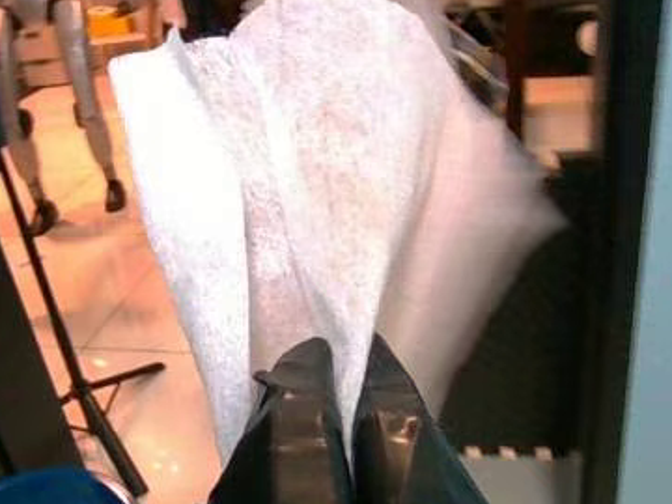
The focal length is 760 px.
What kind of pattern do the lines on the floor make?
Large tiles with thin seams

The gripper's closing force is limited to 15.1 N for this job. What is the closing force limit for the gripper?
The closing force limit is 15.1 N.

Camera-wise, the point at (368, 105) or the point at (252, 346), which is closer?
the point at (252, 346)

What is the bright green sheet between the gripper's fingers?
The sheet is white, not green, and looks like a tissue or wipe.

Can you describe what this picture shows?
A dark gripper holds up a thin white sheet, like a tissue or wipe, in a room with a shiny tiled floor and a pair of robot-like legs in the background.

